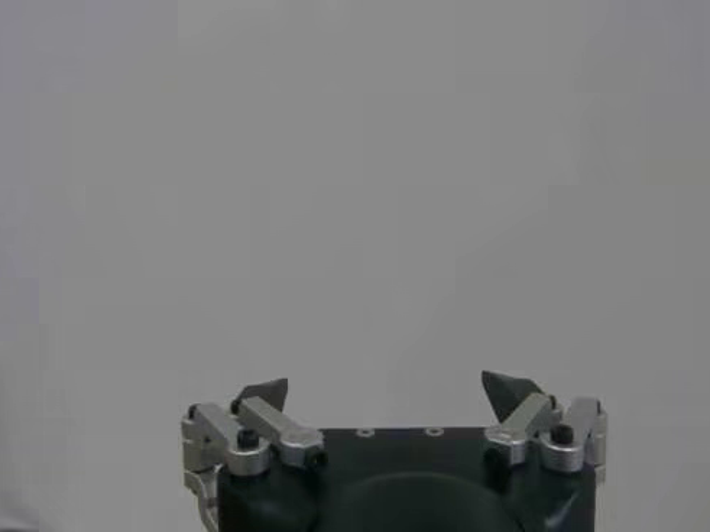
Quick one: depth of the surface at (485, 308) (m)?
0.465
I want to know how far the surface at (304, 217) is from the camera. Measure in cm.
56.0
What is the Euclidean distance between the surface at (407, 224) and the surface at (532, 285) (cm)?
14.1
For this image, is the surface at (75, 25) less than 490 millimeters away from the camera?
nope
